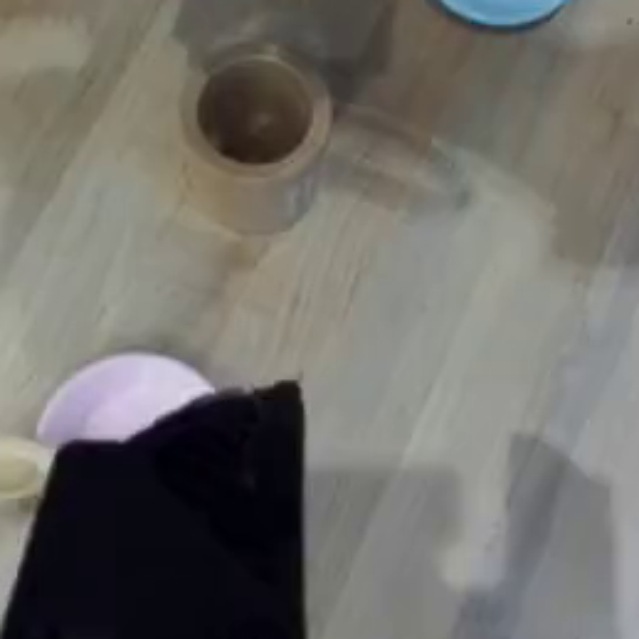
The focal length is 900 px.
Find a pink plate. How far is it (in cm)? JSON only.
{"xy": [129, 388], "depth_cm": 36.2}
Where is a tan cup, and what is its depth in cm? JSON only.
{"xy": [255, 99], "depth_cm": 36.3}
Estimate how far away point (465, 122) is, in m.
0.407
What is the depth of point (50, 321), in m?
0.374
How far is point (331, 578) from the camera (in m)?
0.358
